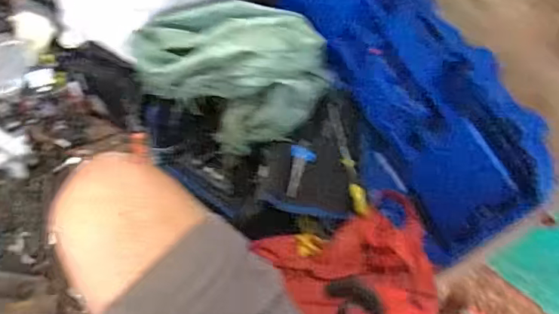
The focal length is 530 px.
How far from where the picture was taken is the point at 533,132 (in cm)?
56.1

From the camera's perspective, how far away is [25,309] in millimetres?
539

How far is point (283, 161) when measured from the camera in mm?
770

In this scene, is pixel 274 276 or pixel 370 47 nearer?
pixel 274 276

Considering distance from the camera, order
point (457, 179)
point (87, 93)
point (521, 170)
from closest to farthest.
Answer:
point (521, 170) < point (457, 179) < point (87, 93)

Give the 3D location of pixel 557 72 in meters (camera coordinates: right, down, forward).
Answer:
(0.291, -0.088, 0.570)

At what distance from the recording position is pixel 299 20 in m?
0.707

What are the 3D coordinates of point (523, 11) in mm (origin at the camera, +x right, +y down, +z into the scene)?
(261, -156, 579)

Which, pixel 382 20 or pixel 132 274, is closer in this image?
pixel 132 274

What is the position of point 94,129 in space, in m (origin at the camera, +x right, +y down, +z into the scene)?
(-0.353, -0.053, 1.001)

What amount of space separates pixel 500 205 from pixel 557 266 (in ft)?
0.824

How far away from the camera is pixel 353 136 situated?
0.778 metres

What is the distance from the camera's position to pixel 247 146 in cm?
75.6

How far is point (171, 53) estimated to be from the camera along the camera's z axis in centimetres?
66.9

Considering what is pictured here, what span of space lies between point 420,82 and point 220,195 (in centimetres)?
33.9

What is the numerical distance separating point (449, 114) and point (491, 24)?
0.113 meters

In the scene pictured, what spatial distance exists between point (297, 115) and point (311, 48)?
0.104 metres

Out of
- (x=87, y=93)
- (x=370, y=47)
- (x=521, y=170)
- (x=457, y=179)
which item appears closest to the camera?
(x=521, y=170)

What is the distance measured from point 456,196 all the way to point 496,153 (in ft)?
0.257

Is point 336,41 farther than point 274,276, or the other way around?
point 336,41

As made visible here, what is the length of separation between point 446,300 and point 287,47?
53.1cm

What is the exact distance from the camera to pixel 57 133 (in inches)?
39.03

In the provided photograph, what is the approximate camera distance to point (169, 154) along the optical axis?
2.548ft
